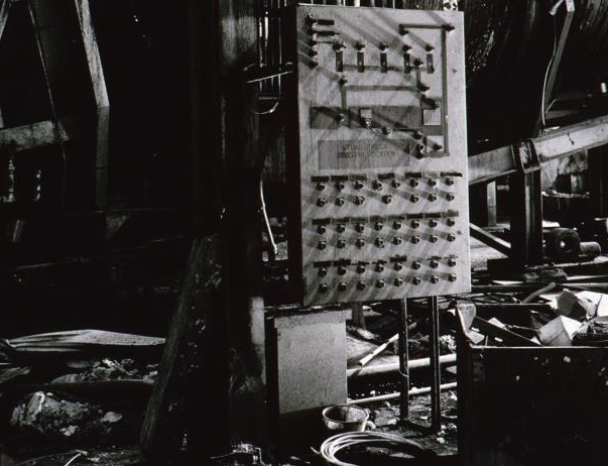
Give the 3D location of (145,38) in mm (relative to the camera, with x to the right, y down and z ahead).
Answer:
(-1080, -1324, 5177)

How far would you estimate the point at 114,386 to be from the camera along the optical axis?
418cm

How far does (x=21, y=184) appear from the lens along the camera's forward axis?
5235 millimetres

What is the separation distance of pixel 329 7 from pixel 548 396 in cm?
179

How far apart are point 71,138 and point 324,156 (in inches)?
98.0

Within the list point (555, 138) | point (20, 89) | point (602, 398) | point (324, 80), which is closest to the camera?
point (602, 398)

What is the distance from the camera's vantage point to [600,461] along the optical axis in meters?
2.72

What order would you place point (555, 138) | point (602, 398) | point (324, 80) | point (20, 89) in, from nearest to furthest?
point (602, 398) < point (324, 80) < point (20, 89) < point (555, 138)

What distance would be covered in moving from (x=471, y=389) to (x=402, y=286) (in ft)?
2.64

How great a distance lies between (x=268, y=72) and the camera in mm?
3271

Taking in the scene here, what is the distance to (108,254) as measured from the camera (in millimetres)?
5570

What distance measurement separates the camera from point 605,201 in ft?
33.4

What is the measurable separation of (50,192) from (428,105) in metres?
3.00

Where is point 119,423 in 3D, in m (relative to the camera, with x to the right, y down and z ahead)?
(-0.96, 0.99, 4.01)

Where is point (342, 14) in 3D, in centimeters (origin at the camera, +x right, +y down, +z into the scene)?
(17, -94, 328)

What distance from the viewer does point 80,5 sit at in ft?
16.2

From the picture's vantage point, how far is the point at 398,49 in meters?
3.42

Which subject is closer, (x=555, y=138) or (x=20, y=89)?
(x=20, y=89)

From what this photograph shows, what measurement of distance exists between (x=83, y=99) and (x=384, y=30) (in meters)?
2.55

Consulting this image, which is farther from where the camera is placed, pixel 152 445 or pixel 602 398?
pixel 152 445

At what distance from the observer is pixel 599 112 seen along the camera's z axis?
8.31 m

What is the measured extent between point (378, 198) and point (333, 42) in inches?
27.9

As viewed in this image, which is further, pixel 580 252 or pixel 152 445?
pixel 580 252
